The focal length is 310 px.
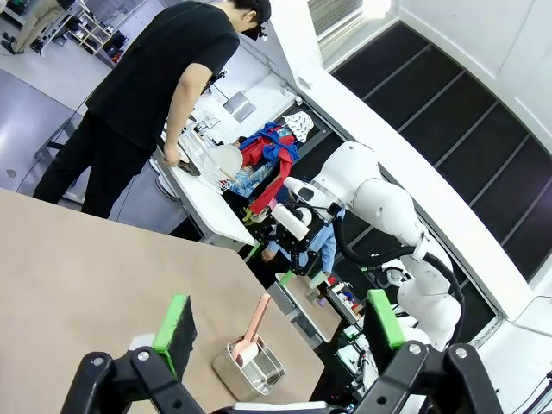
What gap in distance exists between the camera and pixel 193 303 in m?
0.683

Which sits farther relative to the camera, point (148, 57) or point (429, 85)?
point (429, 85)

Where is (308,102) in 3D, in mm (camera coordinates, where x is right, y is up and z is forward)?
(522, 1707, 4659)

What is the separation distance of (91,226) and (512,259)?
15.106ft

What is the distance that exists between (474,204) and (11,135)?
16.520 ft

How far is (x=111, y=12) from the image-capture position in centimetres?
375.3

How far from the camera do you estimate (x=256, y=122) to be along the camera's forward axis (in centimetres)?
481.1

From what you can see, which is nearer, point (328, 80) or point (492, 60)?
point (492, 60)

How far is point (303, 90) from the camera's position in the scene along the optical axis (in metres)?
4.629

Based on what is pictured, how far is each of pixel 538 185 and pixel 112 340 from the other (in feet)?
16.546

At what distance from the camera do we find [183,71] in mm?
1119

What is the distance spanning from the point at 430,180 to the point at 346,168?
3805mm

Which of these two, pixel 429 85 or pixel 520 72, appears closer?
pixel 520 72

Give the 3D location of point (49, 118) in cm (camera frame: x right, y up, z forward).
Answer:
(-207.2, 86.0, 227.5)

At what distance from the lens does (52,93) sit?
2490 millimetres

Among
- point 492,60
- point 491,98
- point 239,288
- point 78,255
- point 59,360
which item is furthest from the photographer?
point 491,98

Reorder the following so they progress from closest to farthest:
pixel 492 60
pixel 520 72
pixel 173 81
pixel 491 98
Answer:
1. pixel 173 81
2. pixel 520 72
3. pixel 492 60
4. pixel 491 98

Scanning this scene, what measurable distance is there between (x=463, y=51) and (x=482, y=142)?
1.389 metres

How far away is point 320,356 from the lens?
1.896m

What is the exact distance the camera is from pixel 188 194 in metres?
1.354

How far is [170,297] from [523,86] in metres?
4.641

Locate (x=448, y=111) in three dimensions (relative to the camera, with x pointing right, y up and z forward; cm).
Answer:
(254.5, 146.7, 394.0)

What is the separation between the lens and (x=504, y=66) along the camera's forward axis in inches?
121.27
